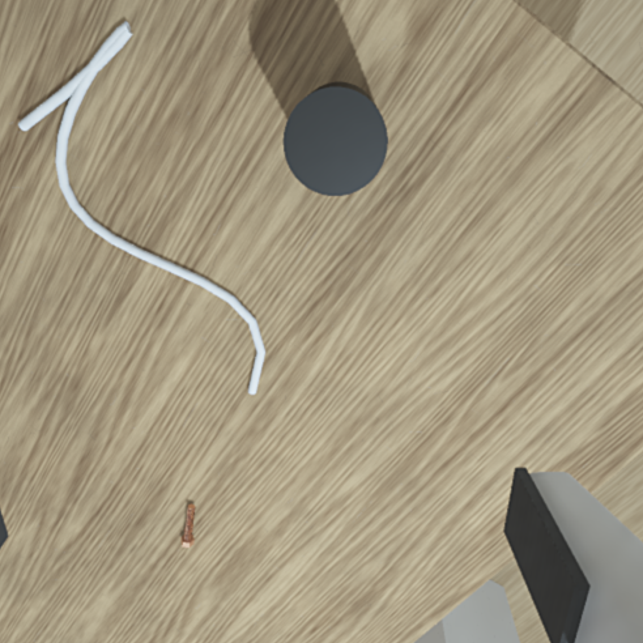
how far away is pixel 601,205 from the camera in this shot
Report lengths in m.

0.322 m

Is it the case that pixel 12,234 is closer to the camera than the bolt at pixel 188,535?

yes

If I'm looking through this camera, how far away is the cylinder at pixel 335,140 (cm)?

24.7 cm

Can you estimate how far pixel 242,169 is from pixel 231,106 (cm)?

3.4 cm

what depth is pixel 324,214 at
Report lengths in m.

0.332 m

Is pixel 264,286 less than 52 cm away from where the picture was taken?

yes

